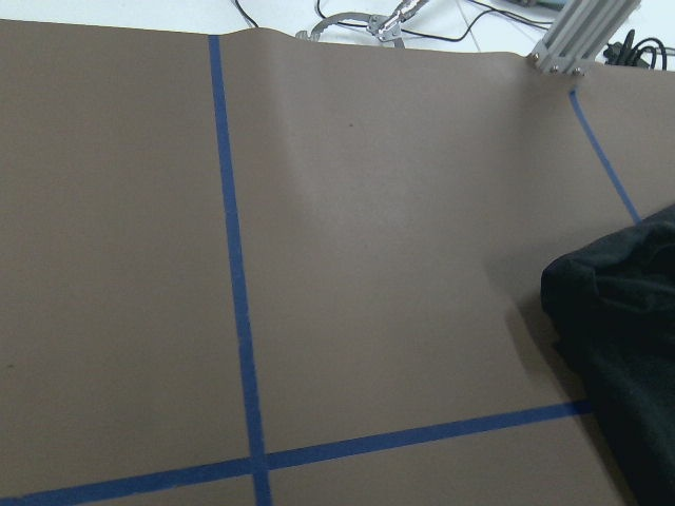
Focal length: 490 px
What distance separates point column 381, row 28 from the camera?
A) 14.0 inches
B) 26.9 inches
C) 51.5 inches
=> B)
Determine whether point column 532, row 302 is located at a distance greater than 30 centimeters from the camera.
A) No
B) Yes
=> B)
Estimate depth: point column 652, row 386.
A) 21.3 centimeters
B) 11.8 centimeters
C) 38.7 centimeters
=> C)
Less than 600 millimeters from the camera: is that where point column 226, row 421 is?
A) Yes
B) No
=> A)
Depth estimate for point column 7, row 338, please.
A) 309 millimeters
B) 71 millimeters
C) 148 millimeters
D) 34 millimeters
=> A)
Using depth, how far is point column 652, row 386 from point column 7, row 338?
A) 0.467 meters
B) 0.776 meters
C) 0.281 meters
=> A)
